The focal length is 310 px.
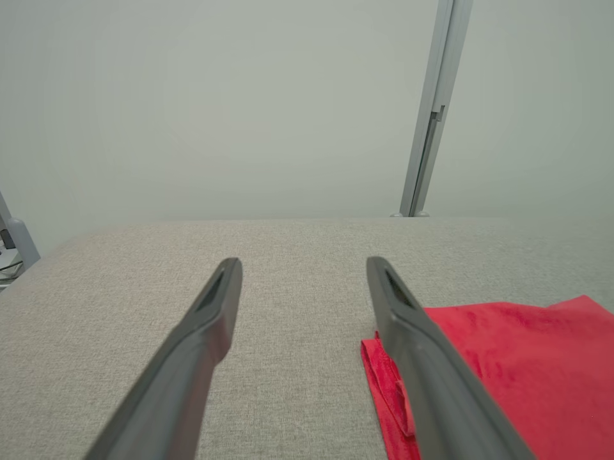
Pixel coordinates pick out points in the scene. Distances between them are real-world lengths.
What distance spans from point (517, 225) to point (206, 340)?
530 mm

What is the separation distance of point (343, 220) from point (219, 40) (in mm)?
438

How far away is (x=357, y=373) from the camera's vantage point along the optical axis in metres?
0.237

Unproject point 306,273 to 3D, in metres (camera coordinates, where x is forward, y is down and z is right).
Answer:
(0.350, 0.049, 0.000)

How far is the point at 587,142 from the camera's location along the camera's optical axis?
74.5 cm

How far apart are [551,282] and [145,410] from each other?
16.31 inches

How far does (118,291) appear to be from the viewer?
1.070ft

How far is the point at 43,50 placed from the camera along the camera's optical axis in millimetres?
598

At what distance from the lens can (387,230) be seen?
0.447 m

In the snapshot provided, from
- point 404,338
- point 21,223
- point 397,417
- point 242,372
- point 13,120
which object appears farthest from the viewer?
point 21,223

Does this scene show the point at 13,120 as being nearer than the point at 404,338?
No

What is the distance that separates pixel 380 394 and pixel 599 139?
919mm

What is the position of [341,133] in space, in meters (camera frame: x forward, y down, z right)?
(0.712, -0.217, 0.078)

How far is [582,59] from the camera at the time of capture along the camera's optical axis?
659 millimetres

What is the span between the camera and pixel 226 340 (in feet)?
0.265

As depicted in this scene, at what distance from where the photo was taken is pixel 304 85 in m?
0.662

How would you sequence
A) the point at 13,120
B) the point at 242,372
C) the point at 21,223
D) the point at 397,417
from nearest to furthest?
1. the point at 397,417
2. the point at 242,372
3. the point at 13,120
4. the point at 21,223

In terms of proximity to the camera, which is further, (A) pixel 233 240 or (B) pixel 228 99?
(B) pixel 228 99

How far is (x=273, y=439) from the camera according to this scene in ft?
0.643

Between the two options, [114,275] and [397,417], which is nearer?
[397,417]

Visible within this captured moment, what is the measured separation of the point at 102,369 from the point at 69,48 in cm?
65.5

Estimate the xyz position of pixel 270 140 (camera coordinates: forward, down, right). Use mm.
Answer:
(711, -200, -80)

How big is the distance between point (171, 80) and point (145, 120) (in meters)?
0.104
